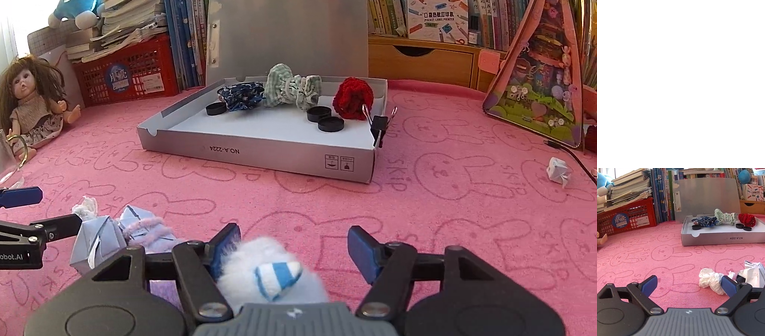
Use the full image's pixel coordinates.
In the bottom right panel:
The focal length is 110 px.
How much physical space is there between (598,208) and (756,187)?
2.815ft

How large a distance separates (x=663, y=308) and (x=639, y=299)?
3.84 inches

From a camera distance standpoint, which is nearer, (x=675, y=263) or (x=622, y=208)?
(x=675, y=263)

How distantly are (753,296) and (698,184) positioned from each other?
53.0cm

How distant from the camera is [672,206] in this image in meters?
0.520

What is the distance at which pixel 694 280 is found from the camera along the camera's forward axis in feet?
0.646

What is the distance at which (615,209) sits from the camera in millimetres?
476

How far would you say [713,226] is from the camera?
418mm

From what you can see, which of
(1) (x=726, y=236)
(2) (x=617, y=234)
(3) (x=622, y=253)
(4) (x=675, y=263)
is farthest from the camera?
(2) (x=617, y=234)

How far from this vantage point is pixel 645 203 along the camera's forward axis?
47.1cm

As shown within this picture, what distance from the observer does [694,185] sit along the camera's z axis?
1.532 ft

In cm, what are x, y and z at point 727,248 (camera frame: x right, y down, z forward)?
(12.1, -1.0, 27.5)

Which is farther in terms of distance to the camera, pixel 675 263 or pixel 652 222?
pixel 652 222

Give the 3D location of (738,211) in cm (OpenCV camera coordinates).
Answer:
(27.7, -19.7, 47.3)

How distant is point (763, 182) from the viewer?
0.430m

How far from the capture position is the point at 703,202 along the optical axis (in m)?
0.485

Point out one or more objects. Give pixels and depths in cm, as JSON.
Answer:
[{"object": "crumpled tissue", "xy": [711, 282], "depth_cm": 15.7}]

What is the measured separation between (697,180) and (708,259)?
0.421 metres
